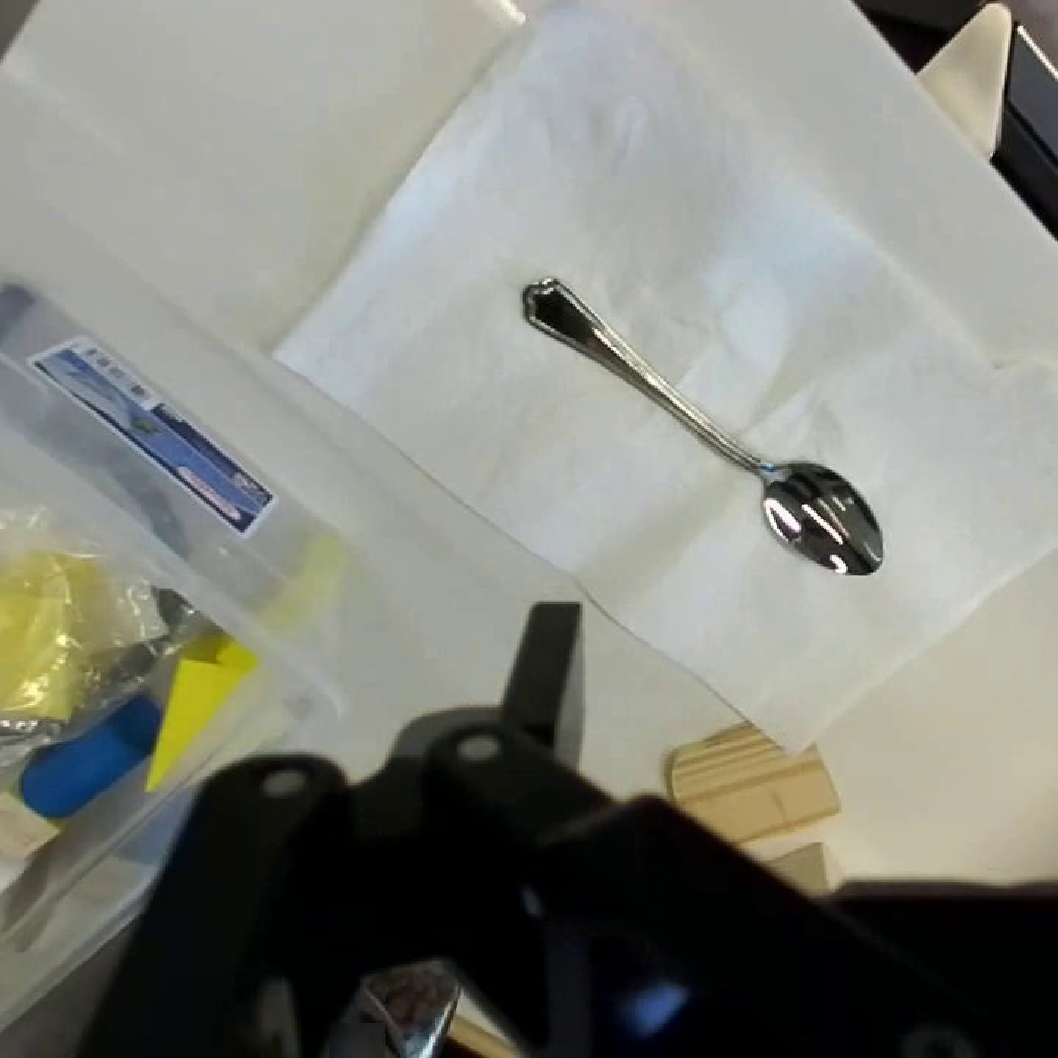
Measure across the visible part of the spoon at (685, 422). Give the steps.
Physical span ≈ 17.4 cm
Endpoints: (522, 309), (883, 559)
Apparent span = √((883 − 522)² + (559 − 309)²) = 439 px
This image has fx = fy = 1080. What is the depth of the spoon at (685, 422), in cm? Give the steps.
Depth = focal length × physical span ÷ apparent span = 1080 × 17.4 ÷ 439 = 42.8 cm
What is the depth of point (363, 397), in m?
0.409
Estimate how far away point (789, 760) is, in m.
0.486
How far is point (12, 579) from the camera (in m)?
0.423
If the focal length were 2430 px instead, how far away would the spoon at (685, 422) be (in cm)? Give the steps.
Depth = focal length × physical span ÷ apparent span = 2430 × 17.4 ÷ 439 = 96.3 cm
